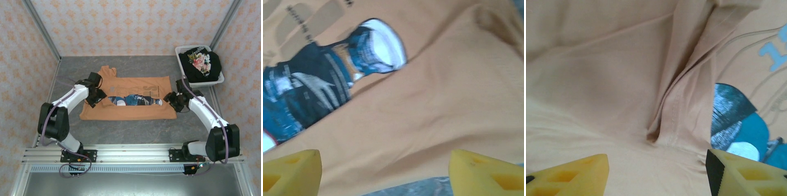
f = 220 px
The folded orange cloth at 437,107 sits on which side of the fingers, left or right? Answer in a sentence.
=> Aligning the TCP with the folded orange cloth at 437,107 requires a shift to the right.
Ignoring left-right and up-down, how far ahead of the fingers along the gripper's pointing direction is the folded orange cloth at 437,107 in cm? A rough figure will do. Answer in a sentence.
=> To be level with the folded orange cloth at 437,107, the gripper must still advance 8 cm.
